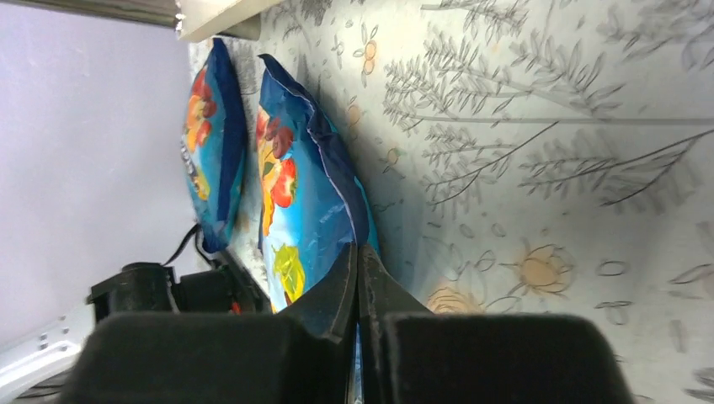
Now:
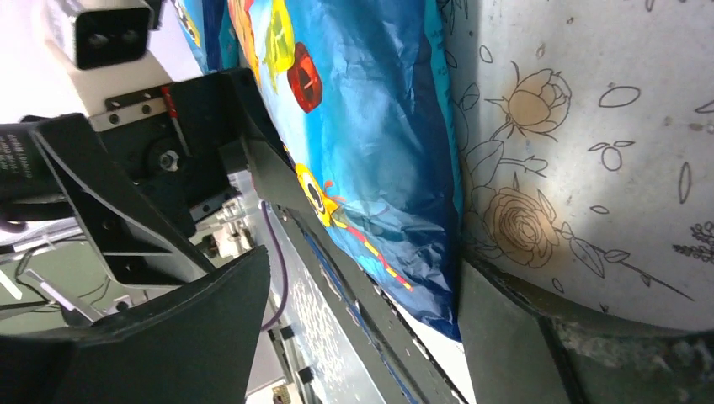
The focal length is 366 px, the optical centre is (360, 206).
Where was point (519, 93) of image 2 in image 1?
[530, 261]
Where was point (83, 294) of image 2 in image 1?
out of view
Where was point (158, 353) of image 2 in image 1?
on the gripper
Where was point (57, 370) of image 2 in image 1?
on the gripper
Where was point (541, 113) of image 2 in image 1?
[551, 277]
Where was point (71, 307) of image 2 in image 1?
out of view
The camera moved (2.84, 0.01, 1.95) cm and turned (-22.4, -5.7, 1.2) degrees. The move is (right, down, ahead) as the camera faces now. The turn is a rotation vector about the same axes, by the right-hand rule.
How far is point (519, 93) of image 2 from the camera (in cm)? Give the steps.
In image 1: (530, 261)
Lens distortion: small
With the camera's turn undone = (530, 261) rotated by (22.4, 5.7, -1.2) degrees = (581, 110)
Disparity in x = 581 - 519 = 62 px
Pixels from centre = 581 - 360 = 221 px
Depth = (focal length × move right - pixels from centre × move ahead) / disparity = (366 × 2.84 - 221 × 1.95) / 62 = (1039.44 - 430.95) / 62 = 608.49 / 62 = 9.8 cm
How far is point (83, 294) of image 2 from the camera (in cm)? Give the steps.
In image 1: out of view, so can't triangulate
Depth ≈ 81.5 cm
